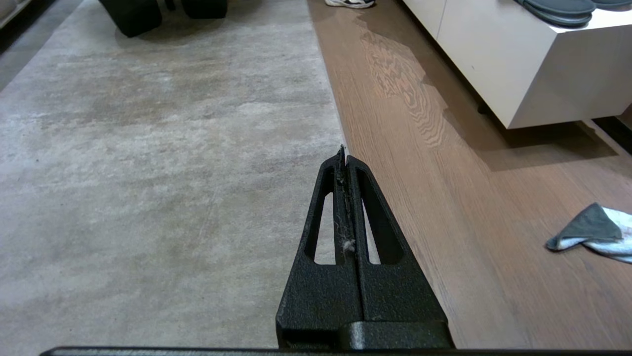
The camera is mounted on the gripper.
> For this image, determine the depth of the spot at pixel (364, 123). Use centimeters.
115.2 cm
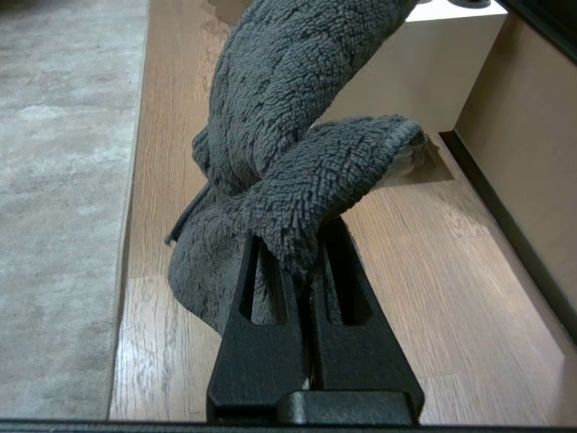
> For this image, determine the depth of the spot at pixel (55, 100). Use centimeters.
118.8 cm
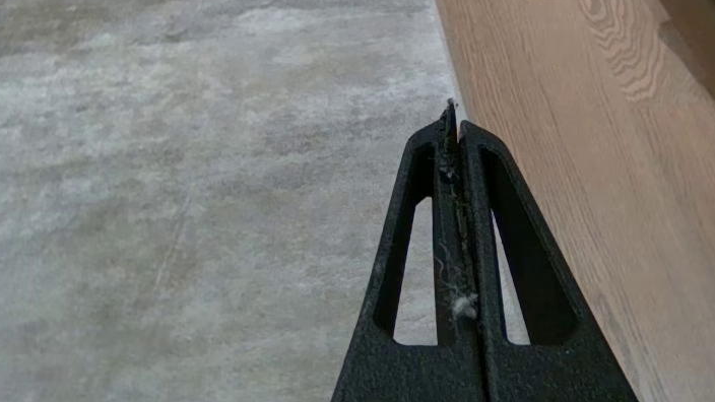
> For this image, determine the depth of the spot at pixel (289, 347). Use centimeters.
81.6 cm
